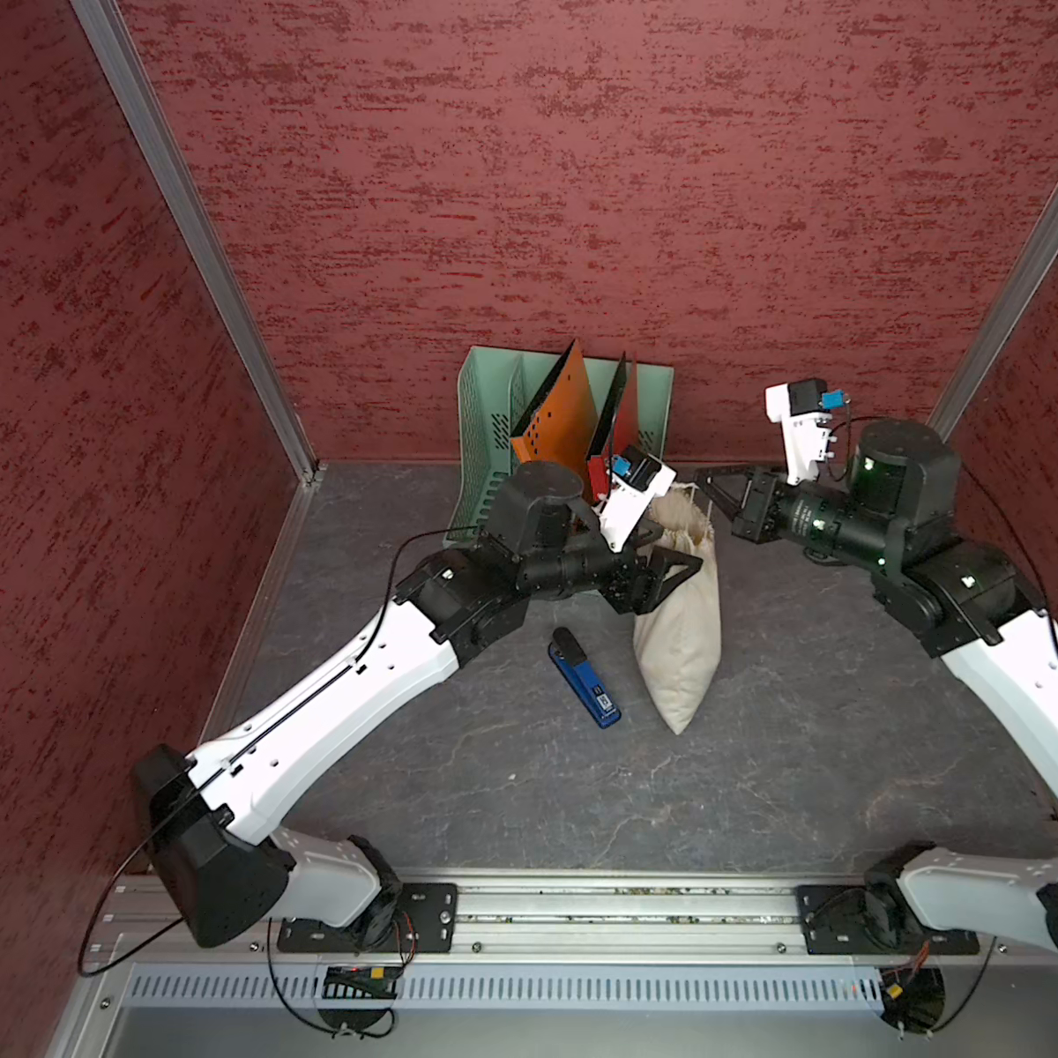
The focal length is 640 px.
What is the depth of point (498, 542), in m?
0.517
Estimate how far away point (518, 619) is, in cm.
52.6
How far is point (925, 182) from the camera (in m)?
0.864
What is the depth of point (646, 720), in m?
0.917
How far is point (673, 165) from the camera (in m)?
0.840
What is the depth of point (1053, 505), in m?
0.911
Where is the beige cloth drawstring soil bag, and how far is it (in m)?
(678, 637), 0.806 m
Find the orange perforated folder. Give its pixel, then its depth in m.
(565, 420), 0.956 m
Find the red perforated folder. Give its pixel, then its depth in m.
(618, 432), 0.837 m
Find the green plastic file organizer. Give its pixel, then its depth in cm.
(496, 387), 105.2 cm
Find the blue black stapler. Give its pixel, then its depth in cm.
(581, 675), 91.3 cm
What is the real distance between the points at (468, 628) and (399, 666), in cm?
5.7
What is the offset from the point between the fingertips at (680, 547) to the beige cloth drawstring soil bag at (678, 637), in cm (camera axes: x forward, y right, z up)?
14.0, 1.9, -11.7
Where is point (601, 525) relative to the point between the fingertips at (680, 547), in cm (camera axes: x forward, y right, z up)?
-5.2, -8.3, 2.4
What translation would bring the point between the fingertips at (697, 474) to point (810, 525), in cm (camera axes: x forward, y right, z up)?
-9.6, 7.9, -5.1
